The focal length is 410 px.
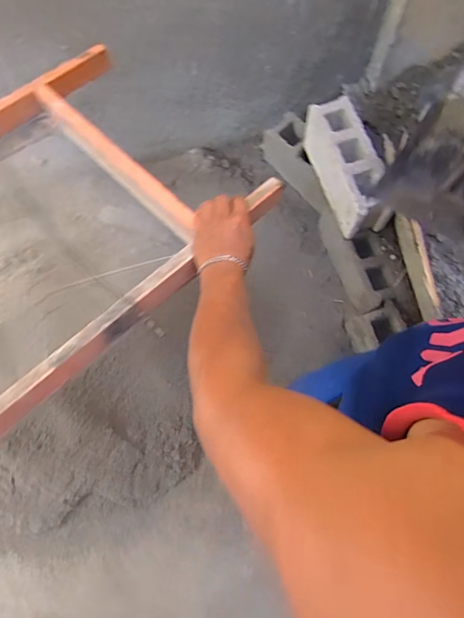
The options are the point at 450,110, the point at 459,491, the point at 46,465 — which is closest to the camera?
the point at 459,491

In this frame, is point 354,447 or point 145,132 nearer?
point 354,447

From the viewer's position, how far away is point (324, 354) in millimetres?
1424

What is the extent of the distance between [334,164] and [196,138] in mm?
594

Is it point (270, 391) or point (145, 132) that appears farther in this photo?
point (145, 132)

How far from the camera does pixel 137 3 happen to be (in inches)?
42.57

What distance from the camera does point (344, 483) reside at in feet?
0.58

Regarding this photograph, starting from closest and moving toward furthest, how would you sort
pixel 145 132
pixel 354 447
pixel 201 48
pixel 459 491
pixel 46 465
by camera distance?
pixel 459 491, pixel 354 447, pixel 46 465, pixel 201 48, pixel 145 132

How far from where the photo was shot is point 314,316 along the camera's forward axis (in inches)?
57.72

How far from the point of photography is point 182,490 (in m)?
1.34

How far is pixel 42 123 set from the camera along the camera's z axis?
763 millimetres

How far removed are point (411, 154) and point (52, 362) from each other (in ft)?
2.31

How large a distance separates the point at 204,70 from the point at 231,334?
1.23m

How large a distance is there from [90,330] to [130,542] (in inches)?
39.97

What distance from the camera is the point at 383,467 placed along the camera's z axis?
0.17 meters

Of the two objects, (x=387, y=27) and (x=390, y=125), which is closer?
(x=387, y=27)

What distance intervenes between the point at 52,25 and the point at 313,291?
1.11 metres

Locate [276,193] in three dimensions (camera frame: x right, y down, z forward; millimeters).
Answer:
(70, -182, 639)

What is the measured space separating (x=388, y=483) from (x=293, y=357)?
1270 mm

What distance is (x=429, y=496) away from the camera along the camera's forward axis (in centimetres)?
14.5

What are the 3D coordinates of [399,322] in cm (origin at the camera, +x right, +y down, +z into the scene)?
(51.6, 4.1, 125.3)

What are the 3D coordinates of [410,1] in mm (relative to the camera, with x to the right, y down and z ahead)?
(530, -912, 1206)

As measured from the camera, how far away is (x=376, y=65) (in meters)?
1.43
